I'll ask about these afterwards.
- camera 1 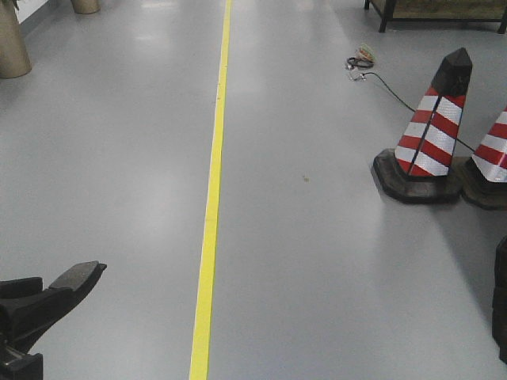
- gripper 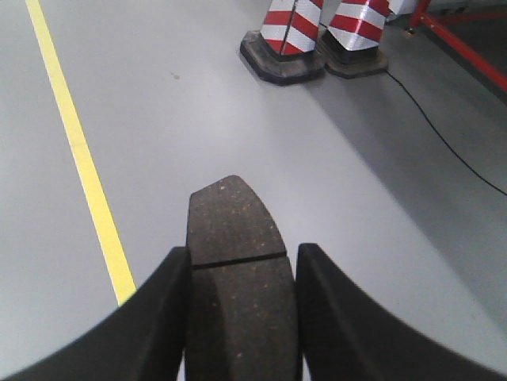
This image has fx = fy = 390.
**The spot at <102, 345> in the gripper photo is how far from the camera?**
0.08 m

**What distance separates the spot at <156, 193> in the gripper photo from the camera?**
1.34 m

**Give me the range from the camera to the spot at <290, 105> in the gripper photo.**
1.73 m

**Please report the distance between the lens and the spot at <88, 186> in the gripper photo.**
1.32 m

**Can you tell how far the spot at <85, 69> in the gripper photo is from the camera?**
1.73 m

